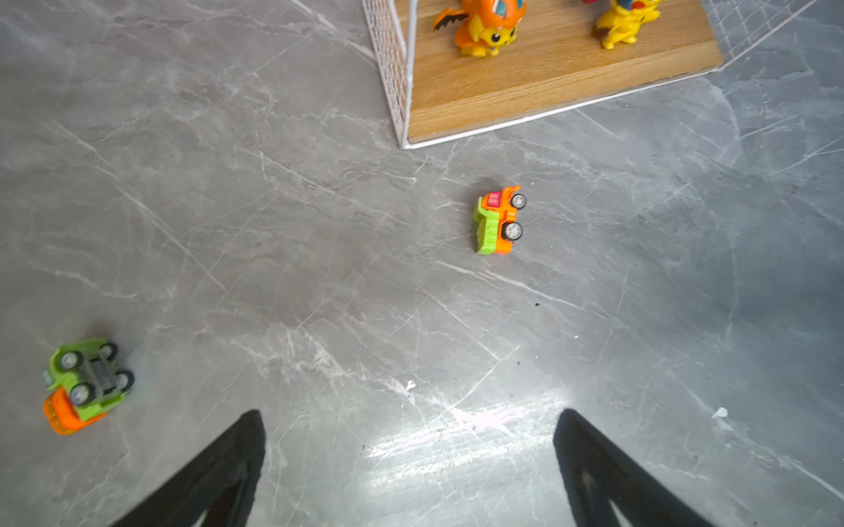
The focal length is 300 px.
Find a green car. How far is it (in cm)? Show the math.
Position in the image: (83, 370)
Opposite edges: (69, 344), (107, 411)
Size in pixels = √((107 - 69)² + (411 - 344)²) = 77 px
Real size ≈ 4.8 cm
Distance = focal length × real size / size in pixels = 300 × 4.8 / 77 = 18.7 cm
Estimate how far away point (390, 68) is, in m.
0.227
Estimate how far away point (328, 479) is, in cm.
21.4
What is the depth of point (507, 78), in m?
0.248
